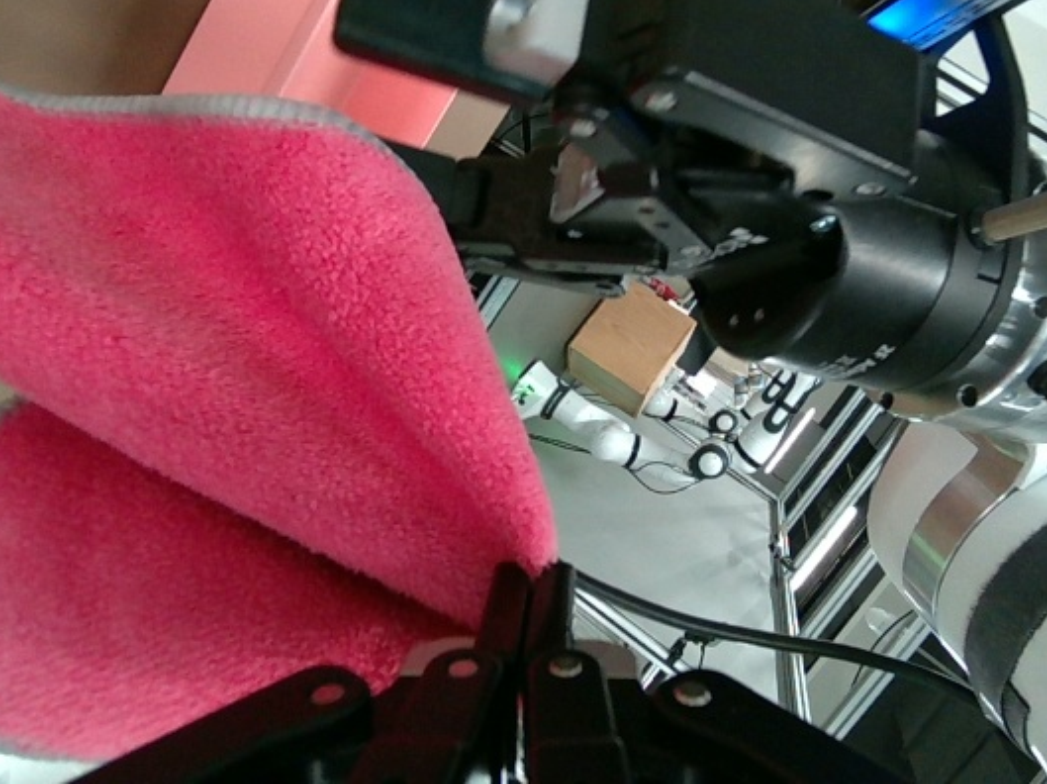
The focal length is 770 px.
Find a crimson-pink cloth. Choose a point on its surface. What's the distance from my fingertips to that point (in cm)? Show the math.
Where the fingertips would meet: pixel (532, 607), depth ≈ 16.4 cm
Crimson-pink cloth: pixel (214, 288), depth ≈ 16.7 cm
Ahead = object depth - fingertip depth = 16.7 - 16.4 = 0.3 cm
Right of the fingertips ≈ -7.0 cm
Down from the fingertips ≈ -6.9 cm
Total distance = sqrt(ahead^2 + right^2 + down^2) = sqrt(0.3^2 + (-7.0)^2 + (-6.9)^2) = 9.8 cm
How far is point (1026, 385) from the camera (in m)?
0.24
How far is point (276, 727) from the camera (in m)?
0.10
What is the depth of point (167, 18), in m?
0.56
